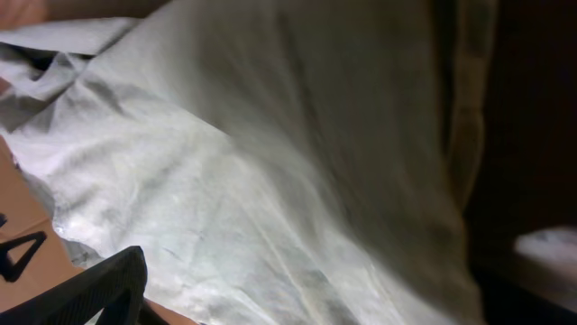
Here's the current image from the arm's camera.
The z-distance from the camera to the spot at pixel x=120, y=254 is 0.084 m.
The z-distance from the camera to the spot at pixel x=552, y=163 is 0.064 m.
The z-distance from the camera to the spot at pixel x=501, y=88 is 0.064 m.
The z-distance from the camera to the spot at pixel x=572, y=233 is 0.068 m.
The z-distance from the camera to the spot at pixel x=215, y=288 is 0.198 m.
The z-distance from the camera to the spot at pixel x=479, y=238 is 0.082 m.
